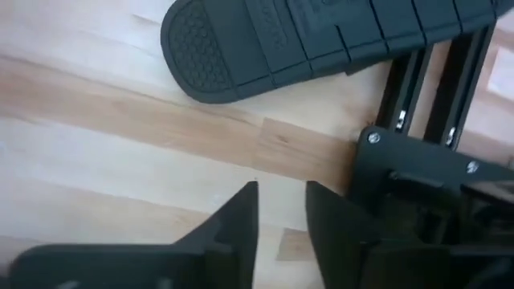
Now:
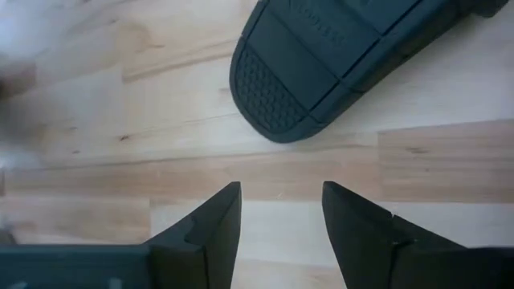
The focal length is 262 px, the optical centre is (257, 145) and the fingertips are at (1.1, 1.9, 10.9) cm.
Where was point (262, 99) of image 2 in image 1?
[194, 55]
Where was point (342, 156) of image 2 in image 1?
[233, 126]
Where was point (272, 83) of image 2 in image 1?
[211, 47]
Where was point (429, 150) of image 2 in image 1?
[289, 141]
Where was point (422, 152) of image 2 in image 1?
[285, 141]
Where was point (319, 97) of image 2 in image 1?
[249, 79]
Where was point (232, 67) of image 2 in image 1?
[172, 9]
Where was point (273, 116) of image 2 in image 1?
[200, 75]
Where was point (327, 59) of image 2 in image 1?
[267, 53]
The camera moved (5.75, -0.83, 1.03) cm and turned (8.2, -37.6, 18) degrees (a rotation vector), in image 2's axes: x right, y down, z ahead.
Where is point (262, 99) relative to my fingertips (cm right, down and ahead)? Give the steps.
Match in image 1: (194, 55)
Lens distortion: small
Without the rotation = (194, 55) rotated by (-8.2, 37.6, -18) degrees = (350, 89)
Shift in x = 350 - 262 = 88 px
Pixels from centre = 350 - 257 = 93 px
Depth = (focal length * move right - pixels from centre * move ahead) / shift = (262 * 5.75 - 93 * 1.03) / 88 = (1506.5 - 95.79) / 88 = 1410.71 / 88 = 16.0 cm
Right of the camera = (x - centre x) * depth / focal length = (262 - 257) * 16.0 / 262 = 0.3 cm
Down from the camera = (y - centre y) * depth / focal length = (99 - 145) * 16.0 / 262 = -2.8 cm
Offset = (right, down, depth) - fingertips = (0.3, -2.8, 16.0) - (1.1, 1.9, 10.9) = (-0.8, -4.7, 5.1) cm
Between the fingers? no
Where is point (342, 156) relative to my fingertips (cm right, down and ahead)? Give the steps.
Match in image 1: (233, 126)
Lens distortion: small
Without the rotation = (233, 126) rotated by (-8.2, 37.6, -18) degrees = (421, 143)
Shift in x = 421 - 342 = 79 px
Pixels from centre = 421 - 257 = 164 px
Depth = (focal length * move right - pixels from centre * move ahead) / shift = (262 * 5.75 - 164 * 1.03) / 79 = (1506.5 - 168.92) / 79 = 1337.58 / 79 = 16.9 cm
Right of the camera = (x - centre x) * depth / focal length = (342 - 257) * 16.9 / 262 = 5.5 cm
Down from the camera = (y - centre y) * depth / focal length = (156 - 145) * 16.9 / 262 = 0.7 cm
Offset = (right, down, depth) - fingertips = (5.5, 0.7, 16.9) - (1.1, 1.9, 10.9) = (4.4, -1.2, 6.0) cm
Between the fingers? no
